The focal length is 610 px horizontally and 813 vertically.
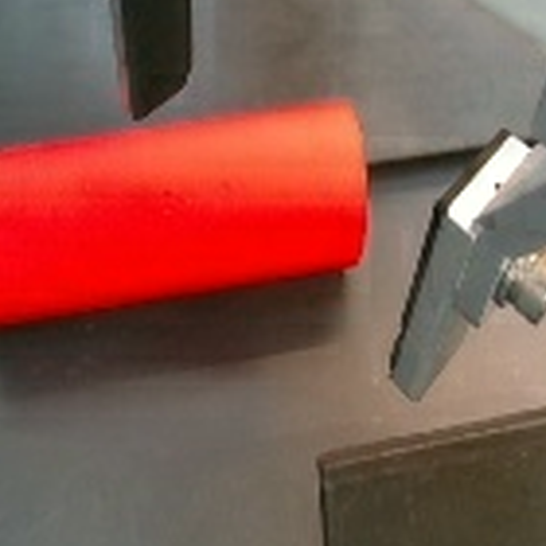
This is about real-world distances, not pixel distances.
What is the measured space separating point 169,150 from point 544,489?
0.486ft

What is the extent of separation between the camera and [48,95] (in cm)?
25.6

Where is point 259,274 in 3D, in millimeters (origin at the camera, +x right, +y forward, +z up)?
(-5, 230, -1)

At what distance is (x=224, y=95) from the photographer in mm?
269

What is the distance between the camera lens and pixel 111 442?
0.213 m

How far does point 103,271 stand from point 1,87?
0.284ft

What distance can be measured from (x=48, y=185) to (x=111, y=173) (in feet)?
0.072

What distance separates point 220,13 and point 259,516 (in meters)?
0.160

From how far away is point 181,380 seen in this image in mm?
228

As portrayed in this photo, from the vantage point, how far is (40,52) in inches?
10.04

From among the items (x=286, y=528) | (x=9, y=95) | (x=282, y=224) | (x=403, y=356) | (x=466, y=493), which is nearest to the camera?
(x=403, y=356)

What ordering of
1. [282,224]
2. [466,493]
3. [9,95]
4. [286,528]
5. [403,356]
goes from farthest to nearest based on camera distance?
[9,95] → [282,224] → [286,528] → [466,493] → [403,356]

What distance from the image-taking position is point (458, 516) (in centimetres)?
18.0

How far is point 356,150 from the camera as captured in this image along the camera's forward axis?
226 millimetres

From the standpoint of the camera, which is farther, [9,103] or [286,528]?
[9,103]

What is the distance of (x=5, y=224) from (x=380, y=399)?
0.142m

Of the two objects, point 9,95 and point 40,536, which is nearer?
point 40,536

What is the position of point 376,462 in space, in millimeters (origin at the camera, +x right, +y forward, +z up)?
(29, 174, -41)

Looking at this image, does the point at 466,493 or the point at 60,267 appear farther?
the point at 60,267

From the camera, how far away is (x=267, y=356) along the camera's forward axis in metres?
0.236

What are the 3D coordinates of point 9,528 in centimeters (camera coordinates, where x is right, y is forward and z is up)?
(-8.8, 19.4, -6.4)

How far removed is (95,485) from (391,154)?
0.553 feet

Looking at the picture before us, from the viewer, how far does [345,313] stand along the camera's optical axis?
0.814 feet
